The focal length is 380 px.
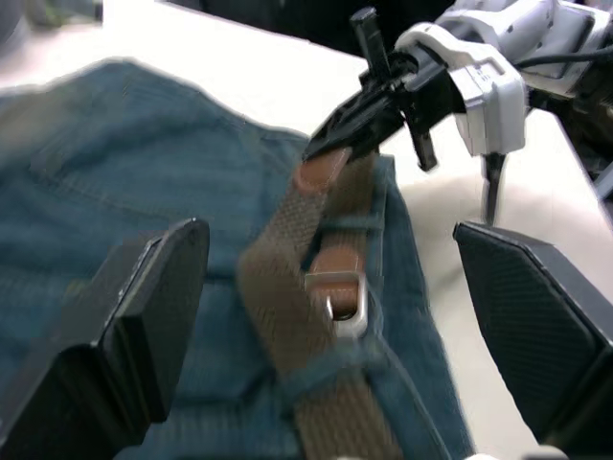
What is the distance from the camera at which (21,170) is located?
24.3cm

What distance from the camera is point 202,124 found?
345 millimetres

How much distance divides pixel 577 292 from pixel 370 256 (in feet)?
0.615

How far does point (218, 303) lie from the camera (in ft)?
0.699

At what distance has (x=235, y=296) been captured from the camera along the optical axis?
0.719 feet

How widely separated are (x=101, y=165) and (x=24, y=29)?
275 millimetres

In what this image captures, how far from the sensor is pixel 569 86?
0.281 metres

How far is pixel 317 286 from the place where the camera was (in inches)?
8.53

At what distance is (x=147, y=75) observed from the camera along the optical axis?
0.345 m

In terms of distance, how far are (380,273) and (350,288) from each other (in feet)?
0.122

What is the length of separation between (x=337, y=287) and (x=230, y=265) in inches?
2.74

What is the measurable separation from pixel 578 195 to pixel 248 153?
0.341 metres

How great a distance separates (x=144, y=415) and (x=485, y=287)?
7.6 centimetres

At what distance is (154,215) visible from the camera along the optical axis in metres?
0.262

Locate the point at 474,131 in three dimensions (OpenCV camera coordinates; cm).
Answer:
(10.1, -5.6, 22.1)

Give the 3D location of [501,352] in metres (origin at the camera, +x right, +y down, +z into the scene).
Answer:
(0.042, 0.027, 0.080)

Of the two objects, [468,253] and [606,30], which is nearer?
[468,253]

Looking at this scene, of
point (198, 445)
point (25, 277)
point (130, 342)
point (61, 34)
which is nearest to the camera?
point (130, 342)

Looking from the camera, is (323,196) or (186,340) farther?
(323,196)

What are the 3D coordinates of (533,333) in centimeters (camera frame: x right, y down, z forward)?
(4.3, 2.0, 7.0)

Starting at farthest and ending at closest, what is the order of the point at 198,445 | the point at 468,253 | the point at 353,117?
1. the point at 353,117
2. the point at 198,445
3. the point at 468,253

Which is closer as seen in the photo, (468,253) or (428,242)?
(468,253)

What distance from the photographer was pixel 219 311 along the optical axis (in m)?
0.209
